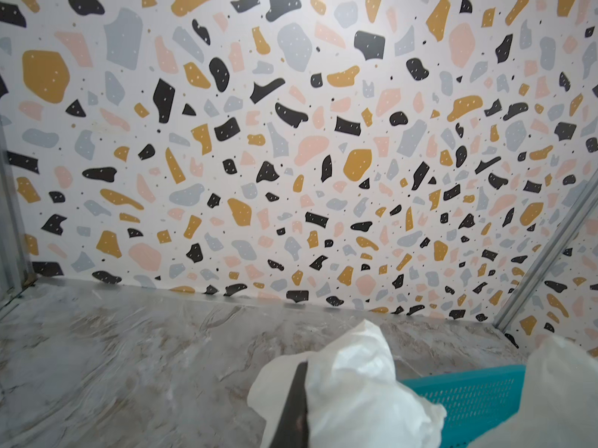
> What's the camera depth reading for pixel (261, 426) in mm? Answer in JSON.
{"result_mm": 353}
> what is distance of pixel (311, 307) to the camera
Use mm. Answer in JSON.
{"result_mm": 623}
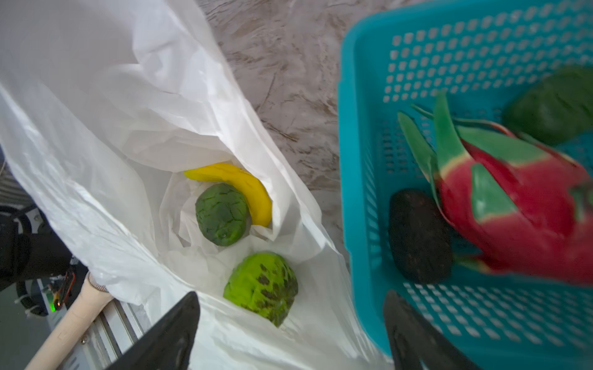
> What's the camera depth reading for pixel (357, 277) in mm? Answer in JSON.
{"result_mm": 144}
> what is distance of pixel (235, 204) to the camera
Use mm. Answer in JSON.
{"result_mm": 237}
